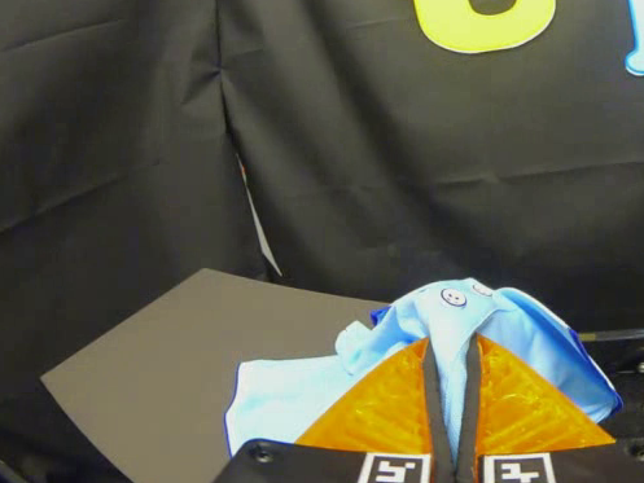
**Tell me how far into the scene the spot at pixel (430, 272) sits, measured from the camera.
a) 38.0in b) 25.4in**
a

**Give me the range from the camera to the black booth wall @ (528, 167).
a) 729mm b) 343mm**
a

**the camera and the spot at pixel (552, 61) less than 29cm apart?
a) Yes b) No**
b

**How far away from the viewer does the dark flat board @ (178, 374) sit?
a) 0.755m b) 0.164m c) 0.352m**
c

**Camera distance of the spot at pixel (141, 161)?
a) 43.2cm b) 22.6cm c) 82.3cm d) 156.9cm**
c

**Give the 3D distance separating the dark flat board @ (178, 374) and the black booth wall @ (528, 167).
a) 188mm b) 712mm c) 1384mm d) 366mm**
b

